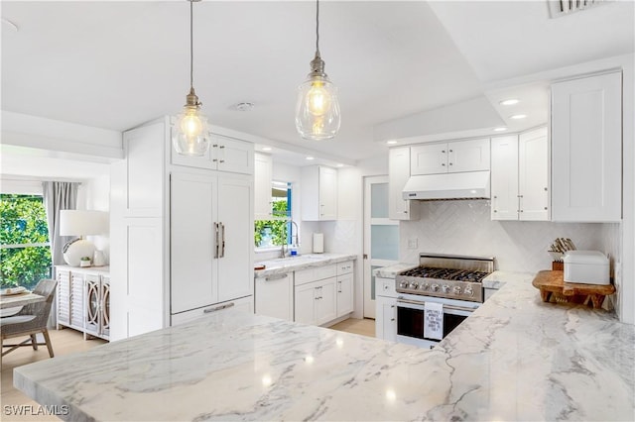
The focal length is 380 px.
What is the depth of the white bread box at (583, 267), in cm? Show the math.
Endpoints: (563, 267), (610, 267)
Real size ≈ 26.9 cm
Size in pixels = 610 − 563 = 47 px
Depth = focal length × real size ÷ size in pixels = 380 × 26.9 ÷ 47 = 217.5 cm
